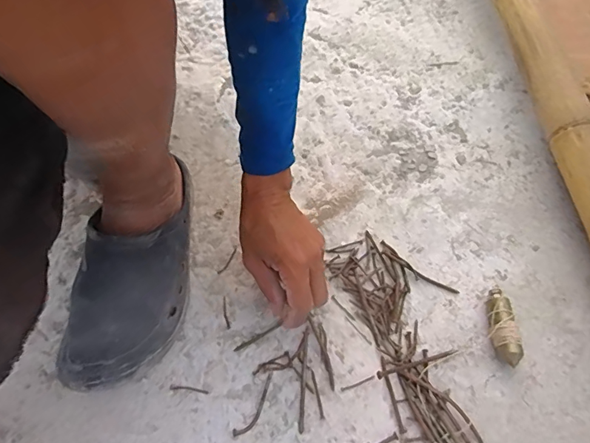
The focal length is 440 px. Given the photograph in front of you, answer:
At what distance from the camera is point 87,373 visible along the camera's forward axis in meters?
0.41

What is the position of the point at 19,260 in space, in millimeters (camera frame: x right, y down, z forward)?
(-157, 22, 256)

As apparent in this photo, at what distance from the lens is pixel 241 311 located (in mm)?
492

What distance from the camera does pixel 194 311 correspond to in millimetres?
487

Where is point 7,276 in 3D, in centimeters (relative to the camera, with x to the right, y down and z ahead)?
(-15.9, 3.0, 25.0)

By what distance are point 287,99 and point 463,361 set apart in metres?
0.33

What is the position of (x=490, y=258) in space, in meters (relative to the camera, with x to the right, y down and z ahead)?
(0.235, 0.045, 0.528)

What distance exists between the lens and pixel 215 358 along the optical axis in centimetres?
46.3

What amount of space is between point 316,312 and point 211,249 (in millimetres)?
147

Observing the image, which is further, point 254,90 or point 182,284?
point 182,284

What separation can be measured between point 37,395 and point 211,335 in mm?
176

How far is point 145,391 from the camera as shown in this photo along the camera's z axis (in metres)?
0.45

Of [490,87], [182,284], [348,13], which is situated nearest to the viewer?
[182,284]

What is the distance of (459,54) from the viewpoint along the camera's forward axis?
0.71 m

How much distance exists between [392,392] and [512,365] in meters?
0.13

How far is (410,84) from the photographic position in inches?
26.52

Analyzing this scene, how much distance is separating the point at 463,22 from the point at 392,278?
0.51m

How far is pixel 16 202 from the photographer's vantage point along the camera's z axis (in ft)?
0.87

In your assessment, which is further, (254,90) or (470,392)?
(470,392)

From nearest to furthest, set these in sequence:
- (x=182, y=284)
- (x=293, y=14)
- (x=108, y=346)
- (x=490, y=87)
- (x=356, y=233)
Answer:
(x=293, y=14) → (x=108, y=346) → (x=182, y=284) → (x=356, y=233) → (x=490, y=87)

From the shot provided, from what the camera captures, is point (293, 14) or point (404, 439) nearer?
point (293, 14)

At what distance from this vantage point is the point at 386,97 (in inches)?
25.66

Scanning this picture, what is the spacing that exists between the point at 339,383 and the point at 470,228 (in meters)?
0.25
